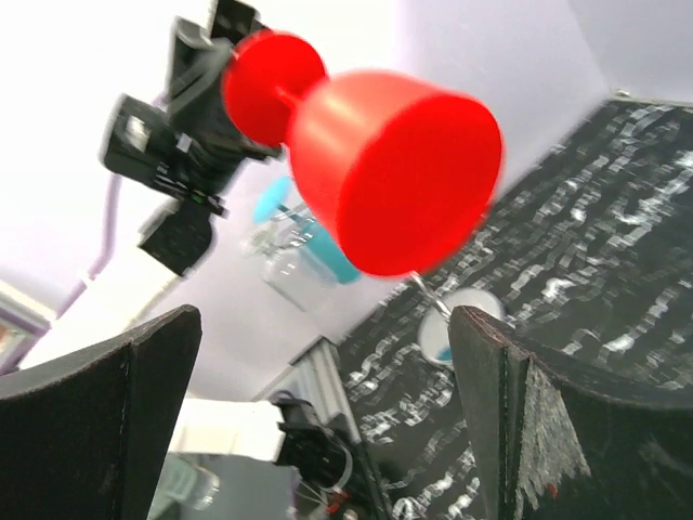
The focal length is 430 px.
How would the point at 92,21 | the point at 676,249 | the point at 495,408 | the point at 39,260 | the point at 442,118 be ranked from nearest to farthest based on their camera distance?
the point at 495,408 < the point at 442,118 < the point at 676,249 < the point at 92,21 < the point at 39,260

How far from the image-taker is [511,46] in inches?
28.59

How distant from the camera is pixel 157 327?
0.114m

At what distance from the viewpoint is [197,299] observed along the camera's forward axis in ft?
2.611

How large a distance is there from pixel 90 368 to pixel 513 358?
0.295ft

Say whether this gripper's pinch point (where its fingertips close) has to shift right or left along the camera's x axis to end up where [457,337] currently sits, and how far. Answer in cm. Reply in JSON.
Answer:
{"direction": "right", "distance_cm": 4.4}

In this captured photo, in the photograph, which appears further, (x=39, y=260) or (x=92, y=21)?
(x=39, y=260)

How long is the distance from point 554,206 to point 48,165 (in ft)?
2.650

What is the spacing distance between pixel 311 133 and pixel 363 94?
27mm

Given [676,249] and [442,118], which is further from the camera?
[676,249]

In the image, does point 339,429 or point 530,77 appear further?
point 530,77

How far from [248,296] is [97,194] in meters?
0.307

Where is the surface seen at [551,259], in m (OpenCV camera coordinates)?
(0.303, -0.007, 0.629)

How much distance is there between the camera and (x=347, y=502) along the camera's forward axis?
586 mm

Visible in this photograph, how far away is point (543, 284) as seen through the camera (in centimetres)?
61.0

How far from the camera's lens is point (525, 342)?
104 millimetres

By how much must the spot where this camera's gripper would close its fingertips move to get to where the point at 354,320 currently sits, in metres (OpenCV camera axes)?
(0.023, 0.096, 0.710)

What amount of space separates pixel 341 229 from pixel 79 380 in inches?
4.04

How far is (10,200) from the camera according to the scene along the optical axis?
66.3 cm

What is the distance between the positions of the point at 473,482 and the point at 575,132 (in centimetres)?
63.6

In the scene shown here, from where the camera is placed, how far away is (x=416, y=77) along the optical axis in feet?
2.337

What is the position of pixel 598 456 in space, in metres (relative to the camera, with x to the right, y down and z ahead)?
(0.039, 0.030, 0.066)

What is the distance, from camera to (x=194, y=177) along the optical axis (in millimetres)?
402

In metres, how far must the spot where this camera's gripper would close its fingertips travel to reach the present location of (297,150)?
0.079

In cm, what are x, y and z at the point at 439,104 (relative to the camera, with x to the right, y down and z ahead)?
(3.3, -5.7, 15.3)

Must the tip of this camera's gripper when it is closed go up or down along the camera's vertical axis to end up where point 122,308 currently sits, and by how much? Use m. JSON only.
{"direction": "down", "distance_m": 0.028}

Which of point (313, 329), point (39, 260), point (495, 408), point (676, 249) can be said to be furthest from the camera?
point (313, 329)
